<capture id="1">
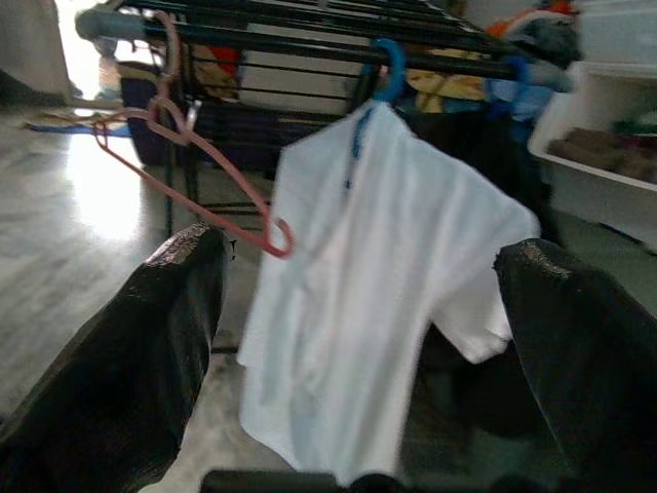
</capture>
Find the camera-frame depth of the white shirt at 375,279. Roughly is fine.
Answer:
Maybe 493 millimeters.
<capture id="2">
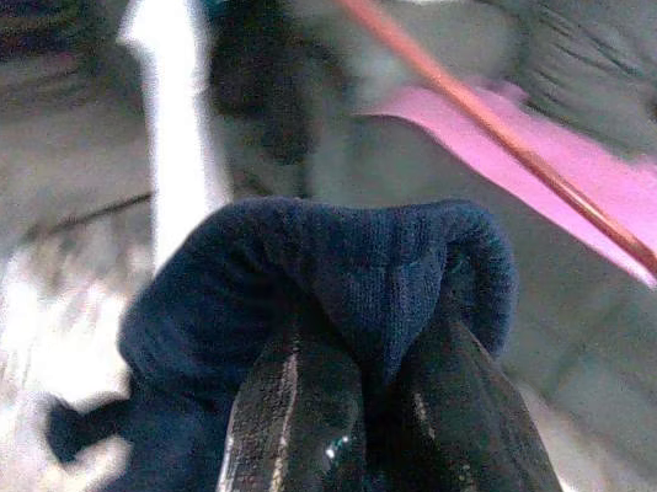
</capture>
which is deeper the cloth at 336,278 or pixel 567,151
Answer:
That would be pixel 567,151.
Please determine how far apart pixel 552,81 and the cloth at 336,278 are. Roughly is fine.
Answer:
That's roughly 1223 millimeters.
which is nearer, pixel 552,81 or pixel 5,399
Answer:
Closer: pixel 5,399
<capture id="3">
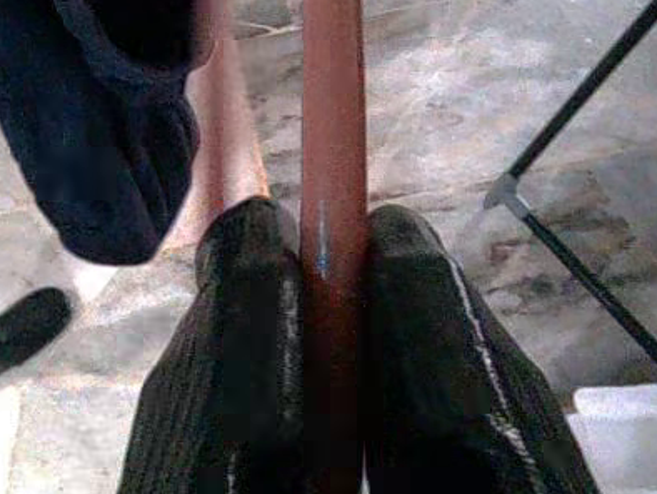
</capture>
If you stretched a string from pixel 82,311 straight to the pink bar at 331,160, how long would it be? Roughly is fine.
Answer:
It comes to 751 millimeters.
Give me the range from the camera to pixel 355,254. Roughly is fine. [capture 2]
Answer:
The camera is 69 millimeters from pixel 355,254.
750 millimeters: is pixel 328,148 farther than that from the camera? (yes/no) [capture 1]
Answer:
no
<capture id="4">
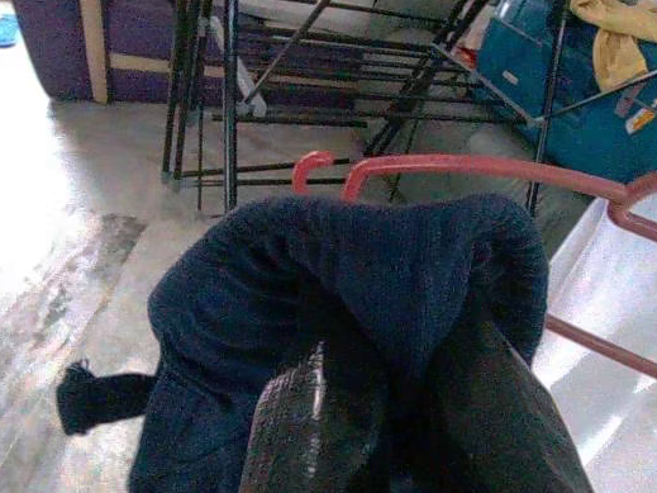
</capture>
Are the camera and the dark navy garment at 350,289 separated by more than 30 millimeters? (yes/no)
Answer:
yes
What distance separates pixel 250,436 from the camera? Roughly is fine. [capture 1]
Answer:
858 millimeters or so.
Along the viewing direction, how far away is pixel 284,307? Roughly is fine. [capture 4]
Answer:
90 millimeters, roughly.
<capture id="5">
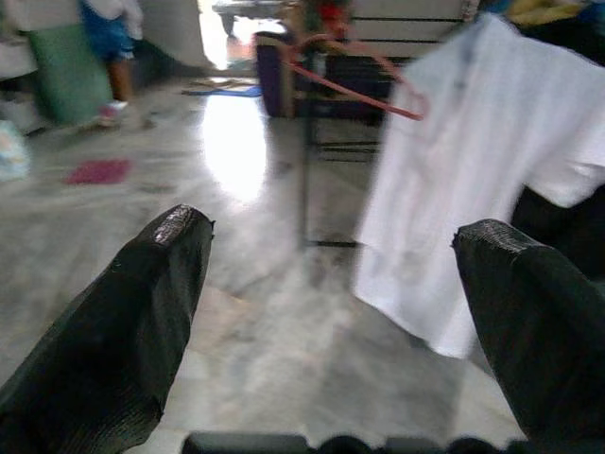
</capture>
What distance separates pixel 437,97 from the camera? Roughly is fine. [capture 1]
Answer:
Somewhere near 958 millimeters.
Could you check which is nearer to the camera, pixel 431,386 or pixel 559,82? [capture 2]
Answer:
It's pixel 431,386.
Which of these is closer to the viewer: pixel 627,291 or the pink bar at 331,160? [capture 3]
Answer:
The pink bar at 331,160 is nearer the lens.
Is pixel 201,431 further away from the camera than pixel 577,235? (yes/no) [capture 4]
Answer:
no
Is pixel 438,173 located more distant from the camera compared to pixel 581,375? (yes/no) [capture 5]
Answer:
yes
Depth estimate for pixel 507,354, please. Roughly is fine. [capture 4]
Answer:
It's 63 millimeters away.
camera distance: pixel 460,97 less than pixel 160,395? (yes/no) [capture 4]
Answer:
no
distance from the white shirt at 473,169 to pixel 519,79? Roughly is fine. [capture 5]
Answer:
It comes to 154 millimeters.
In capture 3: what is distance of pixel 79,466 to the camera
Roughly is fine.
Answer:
Close to 713 millimeters.
